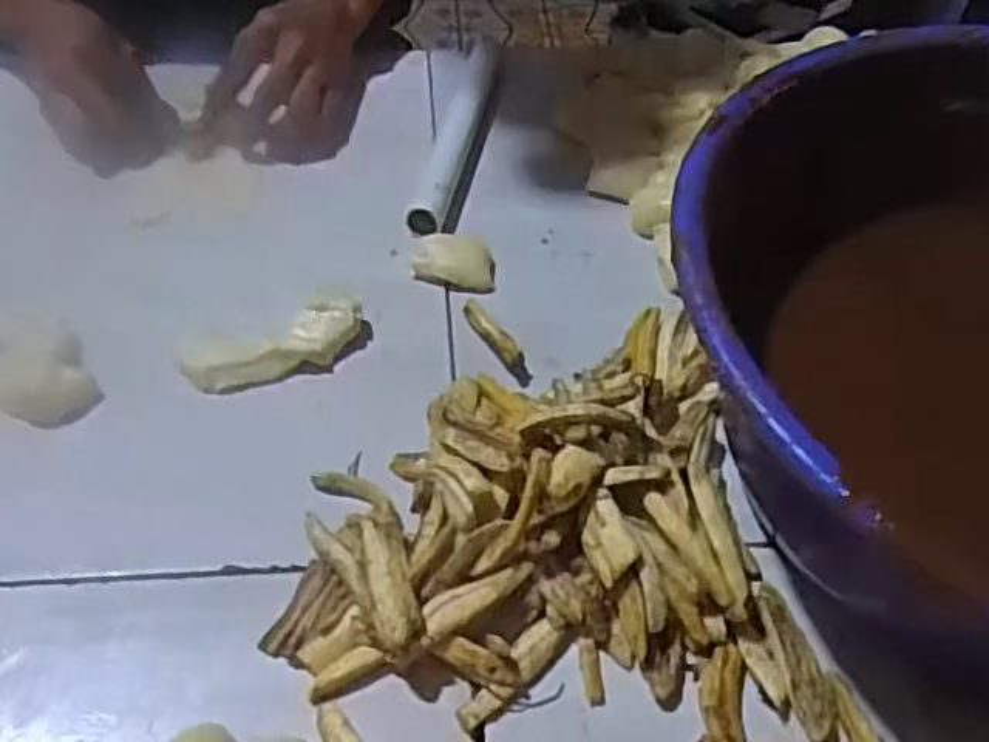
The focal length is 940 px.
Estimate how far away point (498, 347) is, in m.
0.575
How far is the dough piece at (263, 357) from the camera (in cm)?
55.9
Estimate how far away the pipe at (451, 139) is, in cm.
70.9
